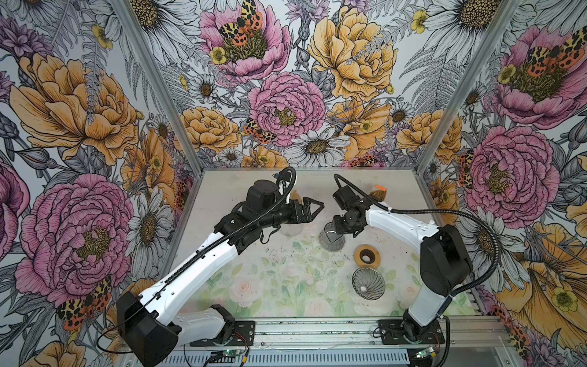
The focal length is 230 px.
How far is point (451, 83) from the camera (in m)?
0.94
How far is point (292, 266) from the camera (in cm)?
90.2
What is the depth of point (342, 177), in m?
0.70
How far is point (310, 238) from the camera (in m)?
0.98
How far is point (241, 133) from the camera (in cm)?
111.7
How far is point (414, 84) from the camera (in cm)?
95.0
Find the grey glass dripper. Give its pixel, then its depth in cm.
(368, 282), 82.9 cm
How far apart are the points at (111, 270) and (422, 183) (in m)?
1.38
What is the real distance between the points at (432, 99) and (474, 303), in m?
0.82
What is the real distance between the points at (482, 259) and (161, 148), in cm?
132.5
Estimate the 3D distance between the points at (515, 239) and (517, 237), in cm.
1.2
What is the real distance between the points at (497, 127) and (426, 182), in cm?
47.6
